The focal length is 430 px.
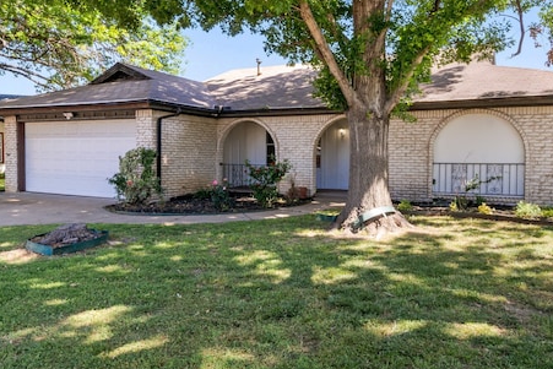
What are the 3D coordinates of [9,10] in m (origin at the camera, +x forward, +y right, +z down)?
(15.42, -9.03, -5.96)

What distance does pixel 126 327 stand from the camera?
13.0 ft

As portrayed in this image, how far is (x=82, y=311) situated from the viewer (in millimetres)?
4402

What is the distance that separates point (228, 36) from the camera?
9396mm

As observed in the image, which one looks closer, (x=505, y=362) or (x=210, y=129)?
(x=505, y=362)

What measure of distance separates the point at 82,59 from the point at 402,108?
15.5 meters

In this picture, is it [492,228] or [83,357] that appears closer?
[83,357]

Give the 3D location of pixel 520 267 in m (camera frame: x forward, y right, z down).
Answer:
(5.39, 3.21, 1.10)

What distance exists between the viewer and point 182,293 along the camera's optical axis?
15.8 ft

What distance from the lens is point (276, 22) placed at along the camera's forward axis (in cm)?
848

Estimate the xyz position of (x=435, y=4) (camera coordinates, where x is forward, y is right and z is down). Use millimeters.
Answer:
(8026, 3139, -3552)

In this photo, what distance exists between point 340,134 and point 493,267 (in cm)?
1100

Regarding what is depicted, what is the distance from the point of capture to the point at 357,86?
7971mm

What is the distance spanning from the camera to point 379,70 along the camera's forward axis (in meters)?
7.85

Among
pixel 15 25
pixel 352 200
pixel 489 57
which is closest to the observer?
pixel 352 200

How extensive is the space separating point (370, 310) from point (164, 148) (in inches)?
386

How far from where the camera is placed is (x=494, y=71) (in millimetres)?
12282

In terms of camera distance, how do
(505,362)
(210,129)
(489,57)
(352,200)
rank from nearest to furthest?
(505,362) → (352,200) → (489,57) → (210,129)

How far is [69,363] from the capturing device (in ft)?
11.1

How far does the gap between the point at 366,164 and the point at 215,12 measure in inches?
158

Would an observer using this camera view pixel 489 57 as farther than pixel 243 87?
No

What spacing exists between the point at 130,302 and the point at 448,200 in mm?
9167

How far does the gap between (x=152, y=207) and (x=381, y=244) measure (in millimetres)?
6858
